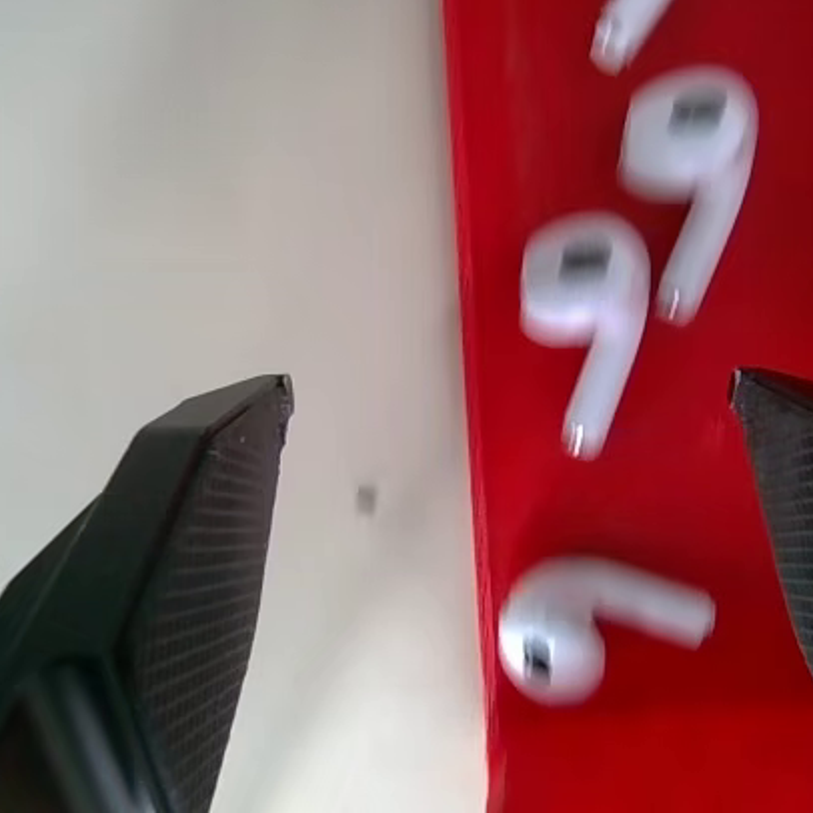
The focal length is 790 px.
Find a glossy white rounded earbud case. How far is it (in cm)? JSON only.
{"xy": [551, 641], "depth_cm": 11.3}
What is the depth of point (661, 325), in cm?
12.2
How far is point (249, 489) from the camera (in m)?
0.09
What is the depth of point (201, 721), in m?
0.07
